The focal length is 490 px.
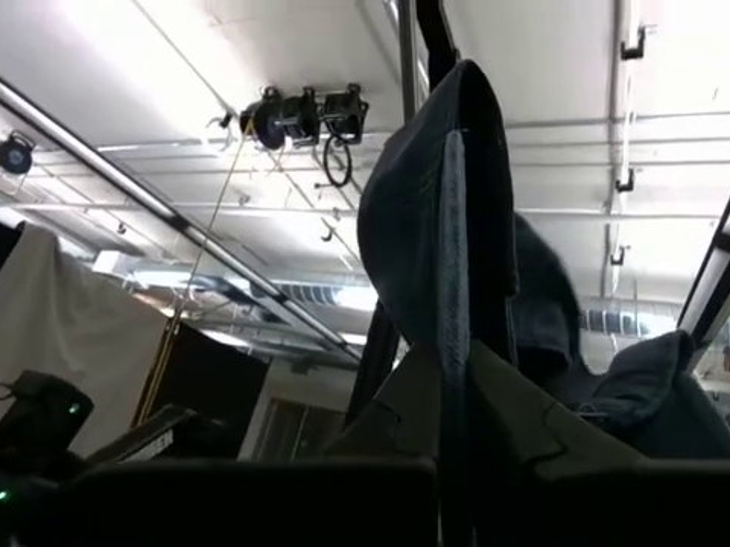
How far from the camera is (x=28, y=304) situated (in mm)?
2064

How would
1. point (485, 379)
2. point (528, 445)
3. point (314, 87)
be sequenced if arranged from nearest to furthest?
point (528, 445) < point (485, 379) < point (314, 87)

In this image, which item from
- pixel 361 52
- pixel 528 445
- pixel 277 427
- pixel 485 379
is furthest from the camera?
pixel 277 427

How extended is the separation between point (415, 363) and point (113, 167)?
4298 millimetres

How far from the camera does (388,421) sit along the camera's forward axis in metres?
0.068

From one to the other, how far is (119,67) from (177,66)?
39.4cm

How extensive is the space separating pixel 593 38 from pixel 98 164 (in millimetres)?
3445

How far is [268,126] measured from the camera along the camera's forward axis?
3.081 meters

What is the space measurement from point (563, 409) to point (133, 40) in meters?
3.283

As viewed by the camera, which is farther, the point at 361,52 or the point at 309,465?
the point at 361,52

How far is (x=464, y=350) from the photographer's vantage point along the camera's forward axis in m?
0.094

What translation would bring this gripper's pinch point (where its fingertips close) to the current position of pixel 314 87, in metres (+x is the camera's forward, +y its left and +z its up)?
(2.693, 0.300, 1.072)

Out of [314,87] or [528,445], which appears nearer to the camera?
[528,445]

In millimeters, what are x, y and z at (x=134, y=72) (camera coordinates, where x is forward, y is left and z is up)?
(2989, 1359, 1194)

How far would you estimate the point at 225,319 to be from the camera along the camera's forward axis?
5293mm

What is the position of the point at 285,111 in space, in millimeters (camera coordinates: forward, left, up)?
(2981, 473, 970)

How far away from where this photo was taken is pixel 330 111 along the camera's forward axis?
9.454ft

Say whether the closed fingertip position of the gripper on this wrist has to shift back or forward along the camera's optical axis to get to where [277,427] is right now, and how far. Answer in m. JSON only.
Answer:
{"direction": "forward", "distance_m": 5.269}

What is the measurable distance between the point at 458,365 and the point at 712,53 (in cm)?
245.1

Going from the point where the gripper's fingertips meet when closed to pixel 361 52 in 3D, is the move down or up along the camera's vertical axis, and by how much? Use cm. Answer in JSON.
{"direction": "up", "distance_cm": 114.0}

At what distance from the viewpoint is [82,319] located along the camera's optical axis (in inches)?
90.69

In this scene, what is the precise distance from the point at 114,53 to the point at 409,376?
340.5 cm

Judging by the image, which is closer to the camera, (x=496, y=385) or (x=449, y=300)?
(x=496, y=385)

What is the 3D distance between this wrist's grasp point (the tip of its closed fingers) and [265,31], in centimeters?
278.1

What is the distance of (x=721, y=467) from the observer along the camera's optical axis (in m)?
0.033

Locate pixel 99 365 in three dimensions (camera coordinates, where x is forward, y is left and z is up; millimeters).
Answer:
(2330, 1220, -425)

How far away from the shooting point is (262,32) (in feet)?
8.363
